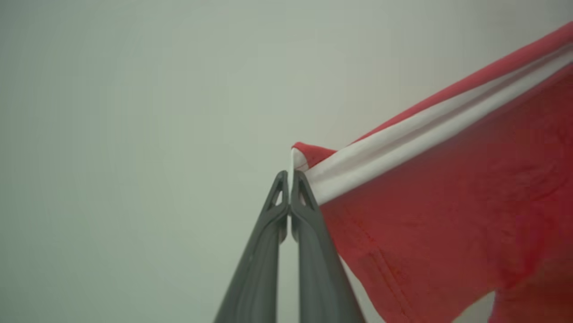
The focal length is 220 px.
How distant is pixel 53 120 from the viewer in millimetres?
363

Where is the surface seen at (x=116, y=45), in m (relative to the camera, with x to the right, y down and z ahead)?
(-0.300, -0.220, 0.365)

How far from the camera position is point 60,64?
0.362m

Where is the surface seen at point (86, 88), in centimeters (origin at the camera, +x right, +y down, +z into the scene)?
(-35.0, -14.4, 36.1)

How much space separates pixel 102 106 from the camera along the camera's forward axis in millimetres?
363

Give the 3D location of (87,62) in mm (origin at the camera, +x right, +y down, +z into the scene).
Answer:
(-350, -191, 362)

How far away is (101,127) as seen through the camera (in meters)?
0.362

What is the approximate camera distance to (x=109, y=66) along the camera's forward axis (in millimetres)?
365

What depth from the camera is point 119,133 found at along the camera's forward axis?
365 millimetres

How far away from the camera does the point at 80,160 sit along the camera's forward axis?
1.181ft

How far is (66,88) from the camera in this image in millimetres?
362

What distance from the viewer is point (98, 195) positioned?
14.27 inches
